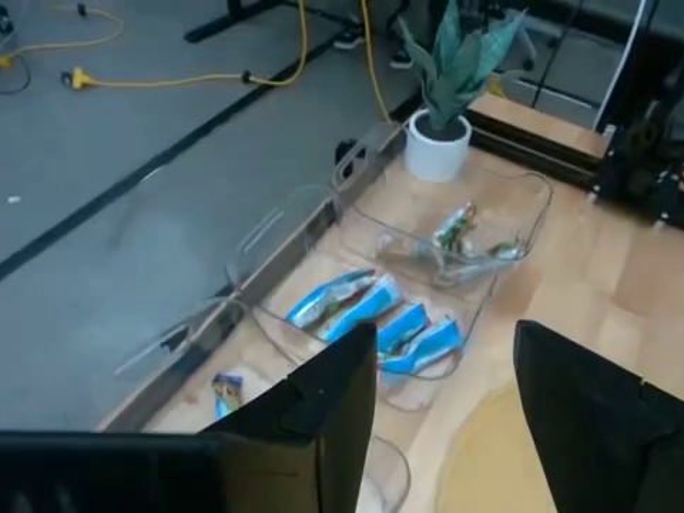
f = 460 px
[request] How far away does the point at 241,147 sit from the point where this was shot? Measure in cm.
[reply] Its depth is about 210.4 cm.
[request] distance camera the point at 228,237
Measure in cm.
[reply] Its depth is about 176.6 cm.
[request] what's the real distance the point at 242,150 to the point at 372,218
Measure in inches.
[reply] Looks like 62.1 in.
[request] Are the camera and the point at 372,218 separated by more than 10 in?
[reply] yes
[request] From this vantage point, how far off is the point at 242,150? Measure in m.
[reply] Roughly 2.097 m from the viewpoint.
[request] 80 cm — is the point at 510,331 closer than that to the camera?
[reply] yes
